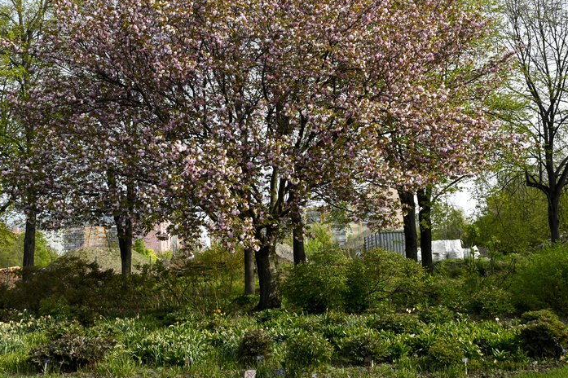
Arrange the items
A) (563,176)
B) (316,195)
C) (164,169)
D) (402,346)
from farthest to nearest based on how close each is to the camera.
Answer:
1. (563,176)
2. (316,195)
3. (164,169)
4. (402,346)

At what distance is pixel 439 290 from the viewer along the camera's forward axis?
12110mm

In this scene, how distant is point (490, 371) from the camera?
6964 mm

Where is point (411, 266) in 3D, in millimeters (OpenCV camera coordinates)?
(2987, 1821, 12976)

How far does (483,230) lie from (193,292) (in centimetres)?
1778

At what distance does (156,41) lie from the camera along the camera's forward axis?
10918 millimetres

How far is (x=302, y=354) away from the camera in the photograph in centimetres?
708

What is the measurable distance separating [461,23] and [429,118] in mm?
3516

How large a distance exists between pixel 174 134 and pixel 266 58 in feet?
7.91

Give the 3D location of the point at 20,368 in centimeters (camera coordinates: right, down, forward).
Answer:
(-368, 251, 779)

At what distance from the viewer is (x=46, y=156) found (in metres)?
12.5

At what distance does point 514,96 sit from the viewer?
65.0 feet

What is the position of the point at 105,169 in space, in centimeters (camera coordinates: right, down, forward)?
(-383, -43, 1175)

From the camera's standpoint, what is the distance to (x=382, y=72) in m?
11.5

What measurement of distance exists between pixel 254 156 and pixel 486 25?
748 cm

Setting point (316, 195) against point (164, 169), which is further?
point (316, 195)

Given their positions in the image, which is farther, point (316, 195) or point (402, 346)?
point (316, 195)

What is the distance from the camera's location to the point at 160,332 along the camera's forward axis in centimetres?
941

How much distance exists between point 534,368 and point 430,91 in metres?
6.80

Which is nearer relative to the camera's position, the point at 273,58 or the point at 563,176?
the point at 273,58

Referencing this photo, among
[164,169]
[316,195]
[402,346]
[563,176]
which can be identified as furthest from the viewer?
[563,176]

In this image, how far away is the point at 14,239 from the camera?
15773mm

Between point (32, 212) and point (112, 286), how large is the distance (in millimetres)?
2722
